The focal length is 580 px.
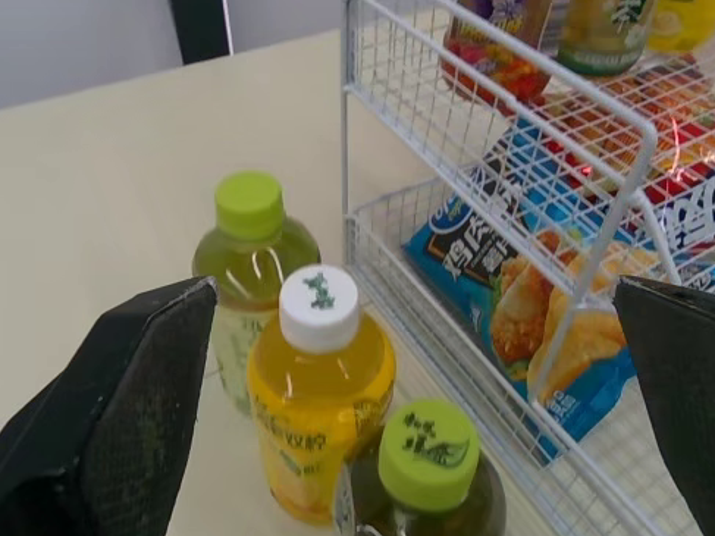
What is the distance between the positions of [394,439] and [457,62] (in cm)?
14.9

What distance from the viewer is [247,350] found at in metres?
0.288

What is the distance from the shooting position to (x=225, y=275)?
0.875 ft

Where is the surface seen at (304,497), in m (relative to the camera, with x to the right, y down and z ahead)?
(-0.025, 0.107, 0.275)

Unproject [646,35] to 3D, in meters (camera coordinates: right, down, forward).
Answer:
(0.158, -0.126, 0.303)

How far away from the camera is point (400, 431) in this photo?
0.586 ft

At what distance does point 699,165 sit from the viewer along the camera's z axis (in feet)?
1.110

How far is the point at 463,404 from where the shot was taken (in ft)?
1.153

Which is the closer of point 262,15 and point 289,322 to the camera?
point 289,322

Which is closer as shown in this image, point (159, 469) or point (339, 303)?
point (159, 469)

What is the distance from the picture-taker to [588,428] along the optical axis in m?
0.316

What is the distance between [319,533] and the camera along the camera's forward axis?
0.300m

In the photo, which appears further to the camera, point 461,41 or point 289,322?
point 461,41

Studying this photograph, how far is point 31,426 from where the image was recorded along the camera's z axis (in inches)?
2.47

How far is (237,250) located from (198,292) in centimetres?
17.4

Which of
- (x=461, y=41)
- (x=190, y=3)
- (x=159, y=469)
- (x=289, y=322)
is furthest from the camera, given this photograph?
(x=190, y=3)

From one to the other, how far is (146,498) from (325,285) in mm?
145

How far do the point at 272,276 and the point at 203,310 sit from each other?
0.171 metres

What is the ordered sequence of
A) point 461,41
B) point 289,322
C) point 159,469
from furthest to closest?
point 461,41, point 289,322, point 159,469

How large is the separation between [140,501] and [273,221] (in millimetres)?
190

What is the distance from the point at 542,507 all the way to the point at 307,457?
0.141m

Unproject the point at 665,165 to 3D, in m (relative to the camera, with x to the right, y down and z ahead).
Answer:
(0.189, -0.063, 0.343)

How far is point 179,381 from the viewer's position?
0.277 ft
